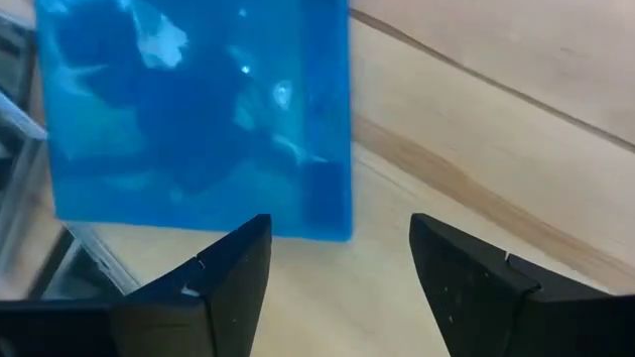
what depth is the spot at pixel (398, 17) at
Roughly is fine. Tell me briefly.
The camera sees the spot at pixel (398, 17) at a depth of 13 cm.
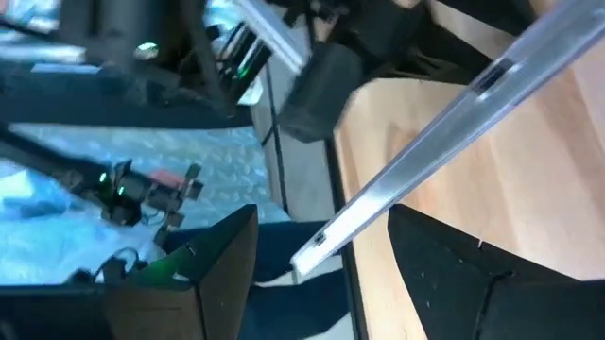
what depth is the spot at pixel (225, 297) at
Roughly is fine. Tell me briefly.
The camera sees the spot at pixel (225, 297) at a depth of 7 cm.
